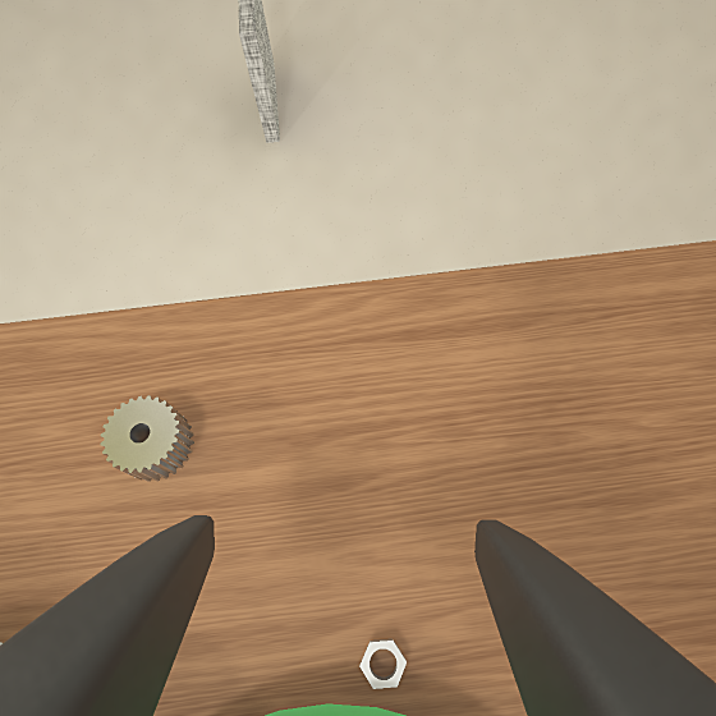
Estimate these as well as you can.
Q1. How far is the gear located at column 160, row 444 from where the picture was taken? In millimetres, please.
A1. about 236 millimetres

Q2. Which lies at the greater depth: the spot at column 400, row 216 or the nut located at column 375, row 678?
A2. the spot at column 400, row 216

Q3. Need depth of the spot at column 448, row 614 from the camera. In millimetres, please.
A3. about 224 millimetres

